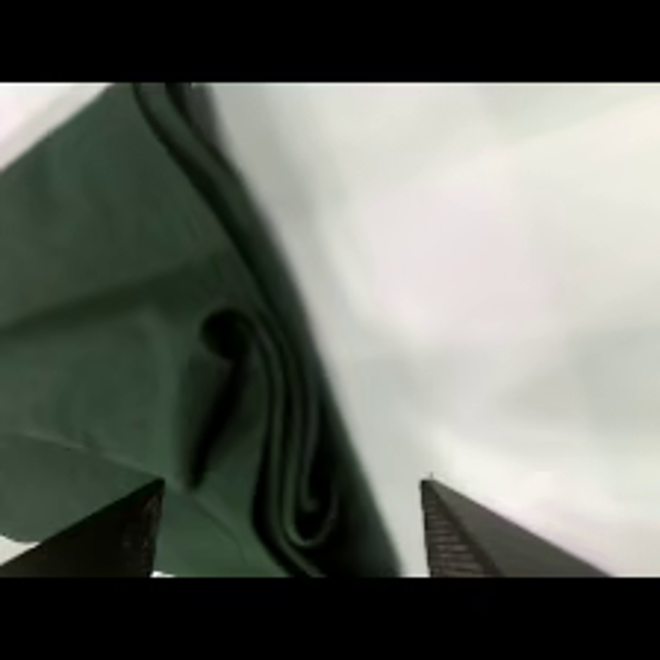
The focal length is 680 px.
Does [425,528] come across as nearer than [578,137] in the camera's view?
No

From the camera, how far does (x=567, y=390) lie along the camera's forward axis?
163 millimetres

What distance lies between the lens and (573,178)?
5.60 inches

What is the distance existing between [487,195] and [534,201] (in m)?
0.011

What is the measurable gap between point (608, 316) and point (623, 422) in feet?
0.087

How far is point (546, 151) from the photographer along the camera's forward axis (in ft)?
0.471

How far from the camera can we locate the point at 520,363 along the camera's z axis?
16.9 cm

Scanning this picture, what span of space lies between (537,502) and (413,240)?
7.8 cm

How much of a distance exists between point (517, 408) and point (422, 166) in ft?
0.216

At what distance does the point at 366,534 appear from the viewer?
0.752 ft

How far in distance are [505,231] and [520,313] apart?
2.0 centimetres

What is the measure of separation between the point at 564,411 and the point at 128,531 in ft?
0.361

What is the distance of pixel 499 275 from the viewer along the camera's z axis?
0.162 m

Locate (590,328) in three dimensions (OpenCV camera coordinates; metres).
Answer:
(0.069, -0.009, 0.153)

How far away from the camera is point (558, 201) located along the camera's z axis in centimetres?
14.6

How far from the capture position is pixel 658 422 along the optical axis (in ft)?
0.501

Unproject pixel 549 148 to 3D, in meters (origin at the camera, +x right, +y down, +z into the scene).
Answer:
(0.055, -0.046, 0.143)

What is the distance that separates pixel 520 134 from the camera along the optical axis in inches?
5.73

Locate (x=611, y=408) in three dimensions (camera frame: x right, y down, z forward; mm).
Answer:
(76, 10, 158)
